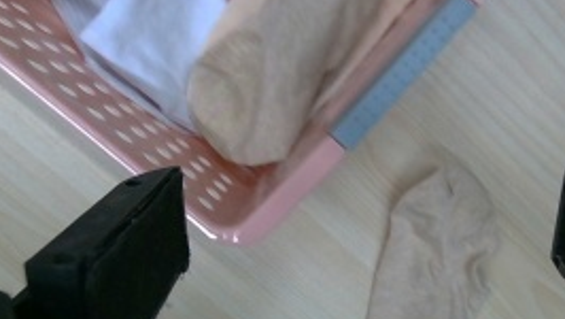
**how far between the grey handle located at 402,81 and the surface at 83,154
Give it in cm.**
19.1

**Looking at this photo, what's the depth of the grey handle located at 402,81? Give it in cm.**
18.5

**Find the depth of the surface at 83,154. Give it in cm.**
28.0

**How far away from the viewer does the surface at 521,264 sit? Give it in cm.**
28.1

**How do the surface at 298,58 and the surface at 207,7 compare, which is closer to the camera?**
surface at 298,58

